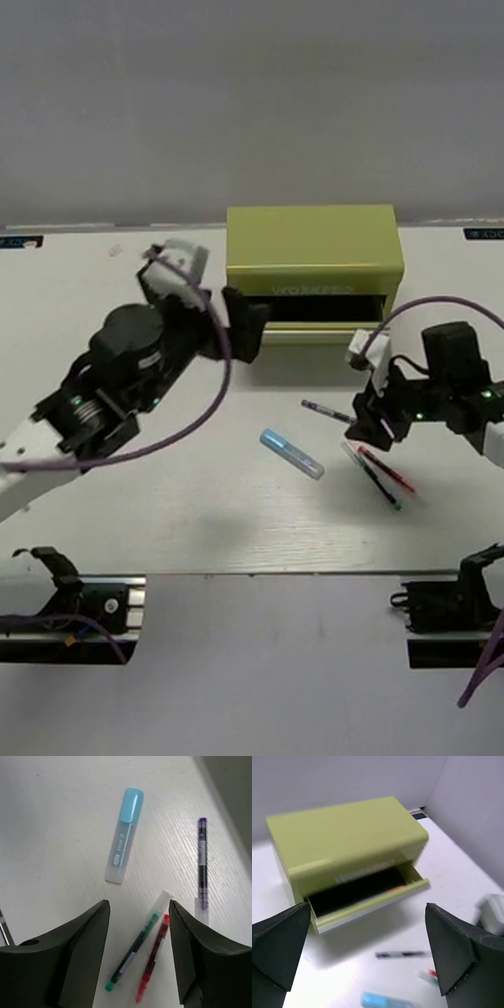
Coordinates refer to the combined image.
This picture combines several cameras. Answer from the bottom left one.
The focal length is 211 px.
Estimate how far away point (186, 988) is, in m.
0.091
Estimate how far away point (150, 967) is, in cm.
25.4
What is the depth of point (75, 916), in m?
0.269
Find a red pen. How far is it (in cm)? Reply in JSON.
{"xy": [153, 960], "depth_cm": 25.4}
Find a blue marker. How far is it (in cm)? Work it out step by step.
Pixel: (123, 836)
Endpoints: (113, 882), (135, 788)
Span in pixels = √((135 - 113)² + (882 - 788)²) = 97 px
Real span ≈ 11.8 cm
Depth = focal length × real span / span in pixels = 211 × 11.8 / 97 = 25.7 cm
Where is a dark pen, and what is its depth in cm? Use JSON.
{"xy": [202, 863], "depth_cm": 25.1}
